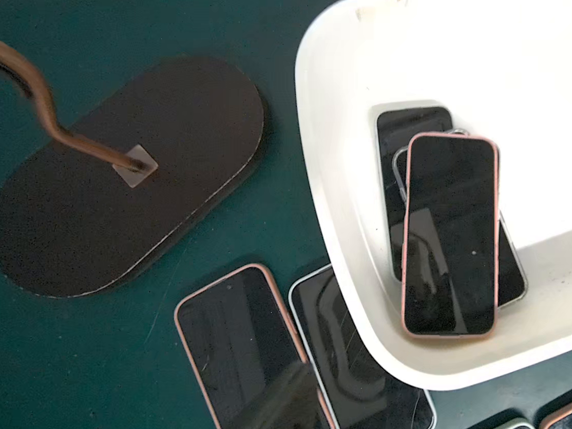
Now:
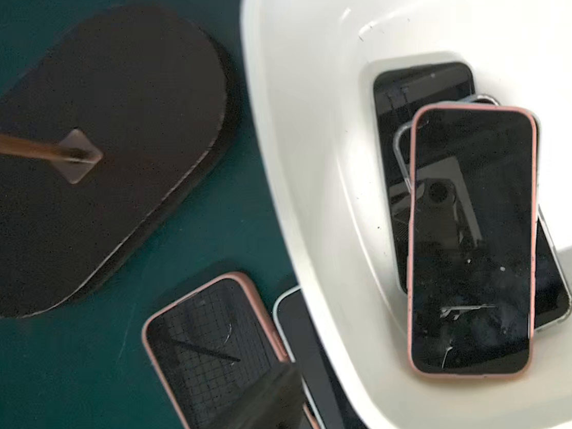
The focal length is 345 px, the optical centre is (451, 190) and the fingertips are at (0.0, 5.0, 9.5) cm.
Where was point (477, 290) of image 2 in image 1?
[455, 269]
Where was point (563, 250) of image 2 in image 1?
[520, 249]
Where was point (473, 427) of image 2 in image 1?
[452, 366]
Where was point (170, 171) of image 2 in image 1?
[212, 180]
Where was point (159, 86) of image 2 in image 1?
[210, 117]
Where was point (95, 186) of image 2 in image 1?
[149, 191]
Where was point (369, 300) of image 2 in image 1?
[371, 280]
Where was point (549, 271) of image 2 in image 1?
[509, 260]
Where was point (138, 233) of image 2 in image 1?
[181, 228]
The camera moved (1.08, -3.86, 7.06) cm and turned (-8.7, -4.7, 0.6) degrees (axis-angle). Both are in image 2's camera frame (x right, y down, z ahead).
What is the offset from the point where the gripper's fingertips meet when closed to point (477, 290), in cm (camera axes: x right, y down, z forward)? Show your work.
In image 1: (455, 269)
Lens distortion: small
Without the rotation = (455, 269) rotated by (8.7, 4.7, -0.6) degrees = (484, 215)
Parallax in y = 215 − 290 = -75 px
Pixels from centre = 215 − 190 = 25 px
Depth = (focal length × move down − pixels from centre × move ahead) ÷ parallax = (345 × (-3.86) − 25 × 7.06) ÷ (-75) = (-1331.7 − 176.5) ÷ (-75) = -1508.2 ÷ (-75) = 20.1 cm
Right of the camera ≈ 1.5 cm
Down from the camera ≈ 5.4 cm
From the fingertips = (right, down, depth) − fingertips = (1.5, 5.4, 20.1) − (0.0, 5.0, 9.5) = (1.5, 0.4, 10.6) cm
If I closed now, would that point be between the fingertips? no
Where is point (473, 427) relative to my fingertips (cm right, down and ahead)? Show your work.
In image 1: (452, 366)
Lens distortion: small
Without the rotation = (452, 366) rotated by (8.7, 4.7, -0.6) degrees = (481, 305)
Parallax in y = 305 − 427 = -122 px
Pixels from centre = 305 − 190 = 115 px
Depth = (focal length × move down − pixels from centre × move ahead) ÷ parallax = (345 × (-3.86) − 115 × 7.06) ÷ (-122) = (-1331.7 − 811.9) ÷ (-122) = -2143.6 ÷ (-122) = 17.6 cm
Right of the camera ≈ 1.2 cm
Down from the camera ≈ 11.4 cm
From the fingertips = (right, down, depth) − fingertips = (1.2, 11.4, 17.6) − (0.0, 5.0, 9.5) = (1.2, 6.4, 8.1) cm
If I closed now, would that point be between the fingertips? no
